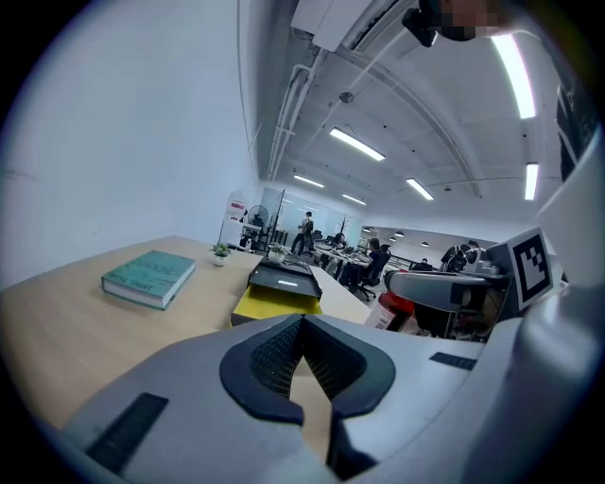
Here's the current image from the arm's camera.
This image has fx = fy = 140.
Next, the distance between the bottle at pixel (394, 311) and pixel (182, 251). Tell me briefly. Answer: Straight-line distance, the bottle at pixel (394, 311) to pixel (182, 251): 0.78 meters.
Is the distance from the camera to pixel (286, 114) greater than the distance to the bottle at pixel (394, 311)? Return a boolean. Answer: True
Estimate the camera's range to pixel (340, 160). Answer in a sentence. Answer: The distance from the camera to pixel (340, 160) comes out to 4.46 meters.
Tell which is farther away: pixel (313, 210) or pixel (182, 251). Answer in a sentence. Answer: Measured from the camera, the farther of pixel (313, 210) and pixel (182, 251) is pixel (313, 210).
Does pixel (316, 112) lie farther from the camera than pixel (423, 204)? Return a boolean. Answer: False
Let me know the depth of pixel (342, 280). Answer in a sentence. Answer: Pixel (342, 280) lies at roughly 2.75 meters from the camera.
